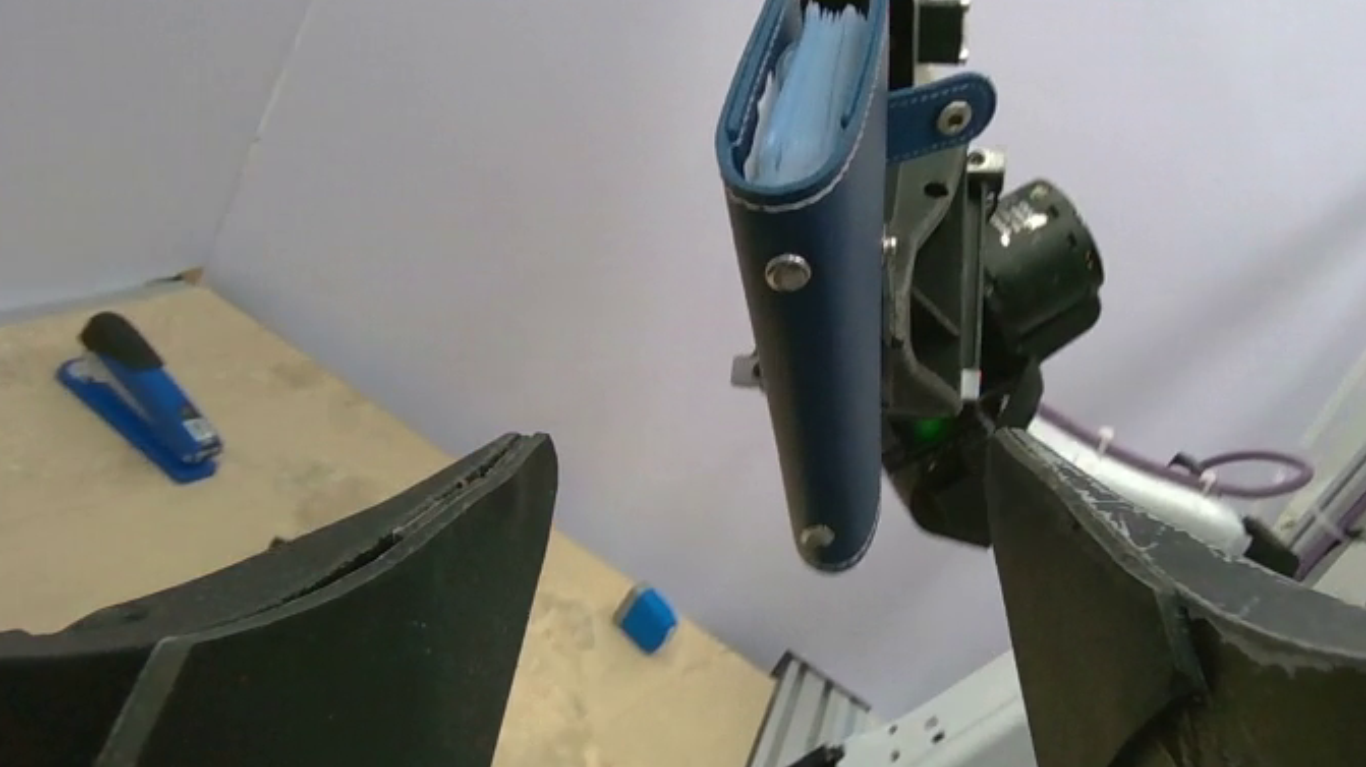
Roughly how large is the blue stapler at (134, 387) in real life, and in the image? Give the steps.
Real span ≈ 14.4 cm
Endpoints: (80, 339), (214, 458)
Span in pixels = √((214 − 80)² + (458 − 339)²) = 179 px
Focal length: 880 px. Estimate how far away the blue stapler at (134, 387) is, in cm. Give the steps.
Depth = focal length × real span / span in pixels = 880 × 14.4 / 179 = 70.8 cm
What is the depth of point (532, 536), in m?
0.135
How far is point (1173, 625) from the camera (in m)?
0.075
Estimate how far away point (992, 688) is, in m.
0.542
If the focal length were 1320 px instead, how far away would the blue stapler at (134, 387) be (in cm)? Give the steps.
Depth = focal length × real span / span in pixels = 1320 × 14.4 / 179 = 106.2 cm
